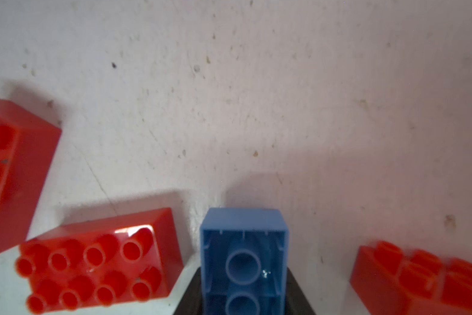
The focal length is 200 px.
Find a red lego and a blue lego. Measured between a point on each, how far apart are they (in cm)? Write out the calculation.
Red lego: pixel (9, 141), depth ≈ 8.5 cm
Blue lego: pixel (242, 235), depth ≈ 7.9 cm
Difference across the image ≈ 10.3 cm
Depth difference = 8.5 - 7.9 = 0.6 cm
Distance = √(difference across the image² + depth difference²) = √(10.3² + 0.6²) = 10.3 cm
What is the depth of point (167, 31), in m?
0.091
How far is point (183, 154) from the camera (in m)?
0.097
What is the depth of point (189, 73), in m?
0.093
